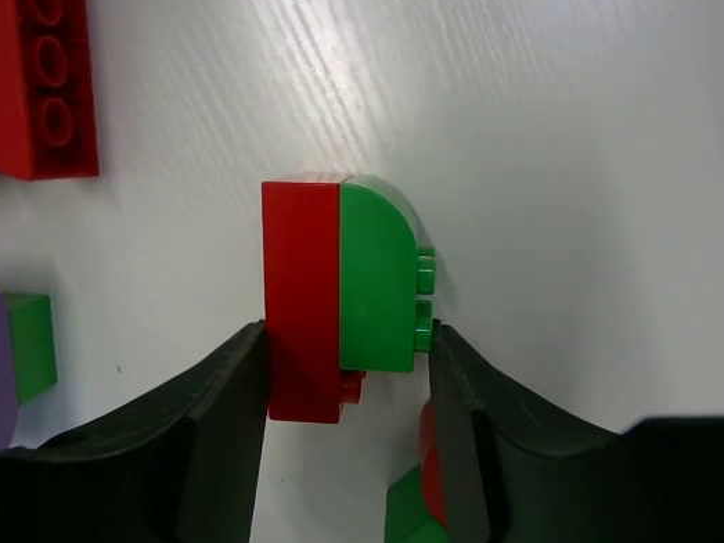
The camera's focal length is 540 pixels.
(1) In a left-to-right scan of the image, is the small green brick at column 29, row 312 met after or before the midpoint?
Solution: before
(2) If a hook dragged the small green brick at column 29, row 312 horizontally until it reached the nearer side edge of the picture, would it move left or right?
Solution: left
